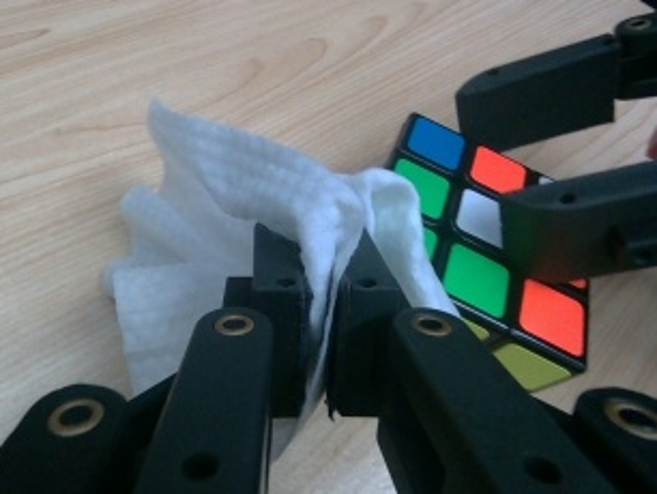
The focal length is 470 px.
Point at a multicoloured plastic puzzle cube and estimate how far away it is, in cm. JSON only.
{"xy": [524, 314], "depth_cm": 10.0}
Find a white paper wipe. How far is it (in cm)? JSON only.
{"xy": [241, 181], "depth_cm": 9.3}
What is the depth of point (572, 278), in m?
0.100
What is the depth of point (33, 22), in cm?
20.5
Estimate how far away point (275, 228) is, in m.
0.091
